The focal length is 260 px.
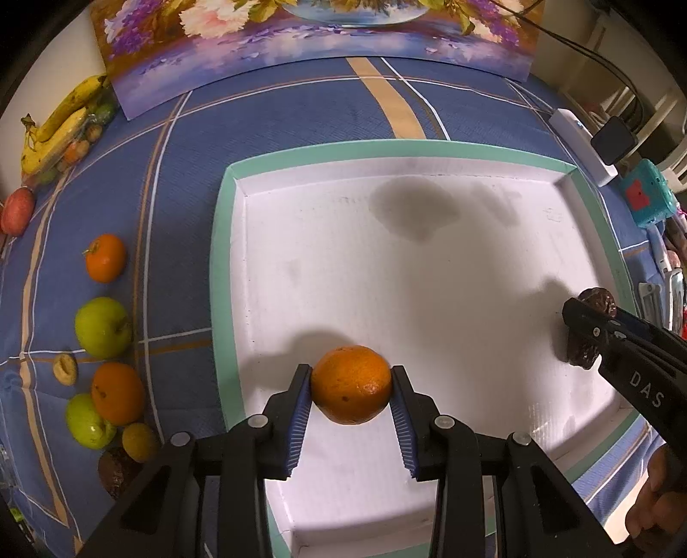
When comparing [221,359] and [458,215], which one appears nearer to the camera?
[221,359]

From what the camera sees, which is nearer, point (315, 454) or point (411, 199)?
point (315, 454)

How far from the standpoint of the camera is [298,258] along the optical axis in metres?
0.14

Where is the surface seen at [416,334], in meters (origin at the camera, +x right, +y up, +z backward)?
(0.037, -0.017, -0.137)

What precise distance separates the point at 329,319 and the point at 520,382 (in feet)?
0.40

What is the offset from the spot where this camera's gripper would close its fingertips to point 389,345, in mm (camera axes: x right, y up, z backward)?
(22, 12, -5)

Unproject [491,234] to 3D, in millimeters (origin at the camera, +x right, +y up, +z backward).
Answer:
(98, 46, -156)

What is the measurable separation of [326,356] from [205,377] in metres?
0.08

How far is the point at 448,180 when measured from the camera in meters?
0.17

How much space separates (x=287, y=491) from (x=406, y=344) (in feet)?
0.35

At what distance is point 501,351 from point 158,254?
0.23 meters

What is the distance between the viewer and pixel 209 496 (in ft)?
0.36

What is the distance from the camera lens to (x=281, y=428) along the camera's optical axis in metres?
0.07

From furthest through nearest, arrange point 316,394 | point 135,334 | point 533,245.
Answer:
point 533,245
point 135,334
point 316,394

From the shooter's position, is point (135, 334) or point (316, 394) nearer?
point (316, 394)

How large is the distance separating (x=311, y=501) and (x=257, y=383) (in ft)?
0.24

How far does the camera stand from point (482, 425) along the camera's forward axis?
0.13 metres

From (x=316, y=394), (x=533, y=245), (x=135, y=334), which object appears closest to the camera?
(x=316, y=394)

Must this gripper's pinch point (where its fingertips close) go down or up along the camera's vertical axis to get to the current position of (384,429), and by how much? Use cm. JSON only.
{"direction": "down", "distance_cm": 3.2}

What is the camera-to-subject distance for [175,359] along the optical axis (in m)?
0.13

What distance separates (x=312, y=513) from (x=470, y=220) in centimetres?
20.6

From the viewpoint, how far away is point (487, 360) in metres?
0.14

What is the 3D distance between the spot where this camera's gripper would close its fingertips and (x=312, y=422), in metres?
0.03

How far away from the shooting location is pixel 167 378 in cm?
12.7

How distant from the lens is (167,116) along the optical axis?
7.15 inches

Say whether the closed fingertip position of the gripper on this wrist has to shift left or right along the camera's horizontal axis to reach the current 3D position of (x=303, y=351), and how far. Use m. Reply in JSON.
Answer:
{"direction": "left", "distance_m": 0.022}

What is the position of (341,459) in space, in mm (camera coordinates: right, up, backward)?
(-3, -82, -120)
